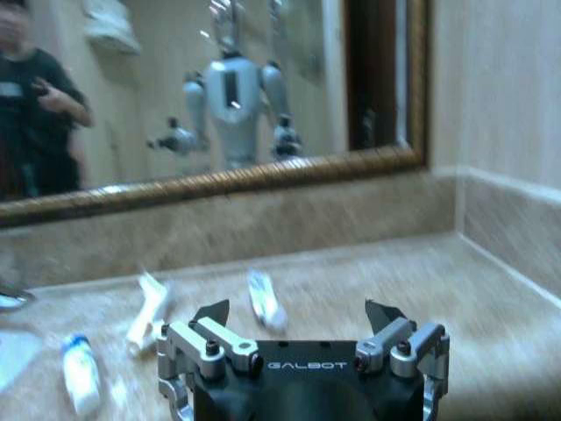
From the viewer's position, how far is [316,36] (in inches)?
86.54

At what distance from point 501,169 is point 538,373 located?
31.0 cm

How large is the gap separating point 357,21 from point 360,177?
1227mm

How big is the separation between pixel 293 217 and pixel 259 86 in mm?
916

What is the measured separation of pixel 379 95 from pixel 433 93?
91.8cm

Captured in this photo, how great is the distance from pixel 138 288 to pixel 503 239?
78.5 centimetres

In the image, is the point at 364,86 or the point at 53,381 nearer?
the point at 53,381

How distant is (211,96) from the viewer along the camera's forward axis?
1.439 metres

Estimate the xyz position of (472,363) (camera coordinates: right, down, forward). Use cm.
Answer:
(25.1, 14.5, 37.2)

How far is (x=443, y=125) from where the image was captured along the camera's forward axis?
65.6cm

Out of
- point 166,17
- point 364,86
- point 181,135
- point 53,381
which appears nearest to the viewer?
point 53,381

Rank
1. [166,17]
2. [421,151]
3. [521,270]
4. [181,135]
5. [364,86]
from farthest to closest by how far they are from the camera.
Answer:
[166,17]
[364,86]
[181,135]
[421,151]
[521,270]

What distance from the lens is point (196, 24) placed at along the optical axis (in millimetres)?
2741

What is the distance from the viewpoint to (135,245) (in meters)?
0.711

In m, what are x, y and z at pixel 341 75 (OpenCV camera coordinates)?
(0.357, -0.630, 1.697)

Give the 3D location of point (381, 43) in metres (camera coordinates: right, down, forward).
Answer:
(0.498, -0.646, 1.410)

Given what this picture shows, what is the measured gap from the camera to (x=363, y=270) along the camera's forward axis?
0.610 meters

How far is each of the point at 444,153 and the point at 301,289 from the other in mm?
426

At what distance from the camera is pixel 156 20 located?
2.741m

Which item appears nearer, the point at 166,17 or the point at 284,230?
the point at 284,230

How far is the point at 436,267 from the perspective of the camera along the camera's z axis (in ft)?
1.930

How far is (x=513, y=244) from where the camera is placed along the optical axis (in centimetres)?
53.1

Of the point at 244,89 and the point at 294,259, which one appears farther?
the point at 244,89
